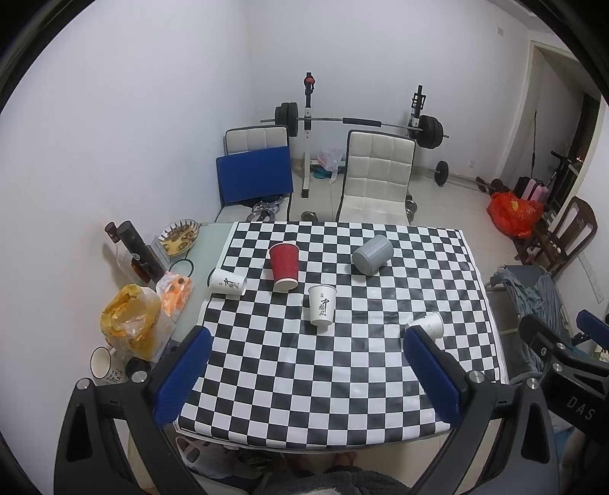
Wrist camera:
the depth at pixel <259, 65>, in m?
1.6

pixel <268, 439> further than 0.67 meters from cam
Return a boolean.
False

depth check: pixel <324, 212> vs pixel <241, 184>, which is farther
pixel <324, 212>

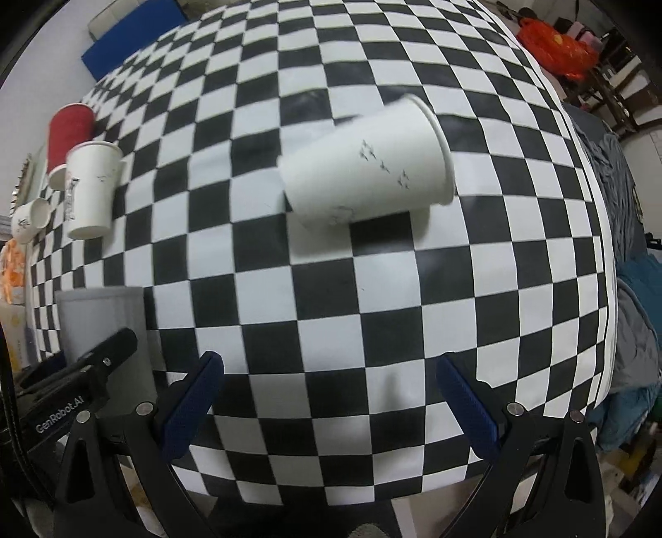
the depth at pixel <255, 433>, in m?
0.2

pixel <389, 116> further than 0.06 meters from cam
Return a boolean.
True

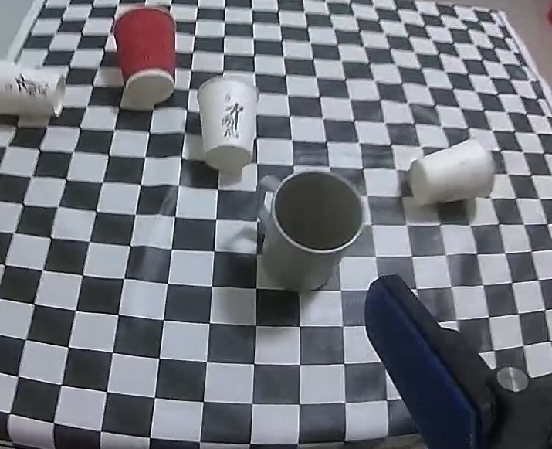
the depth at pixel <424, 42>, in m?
0.7

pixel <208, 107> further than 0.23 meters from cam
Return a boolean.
True

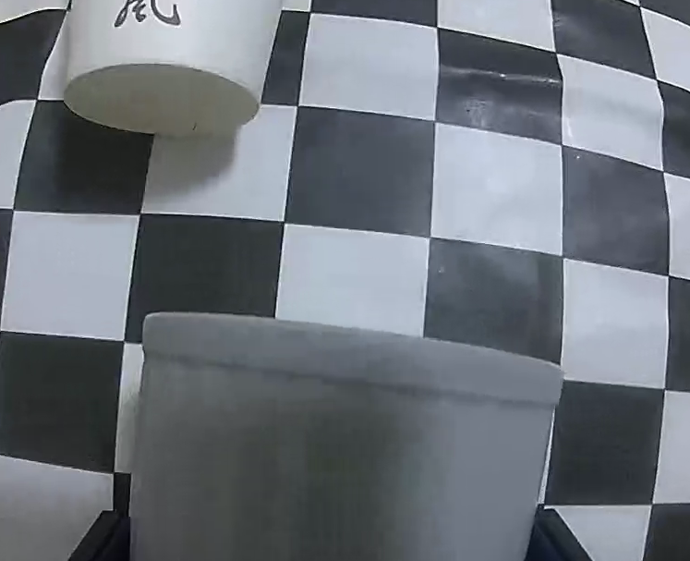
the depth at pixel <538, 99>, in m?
0.2

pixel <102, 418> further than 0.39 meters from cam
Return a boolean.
False

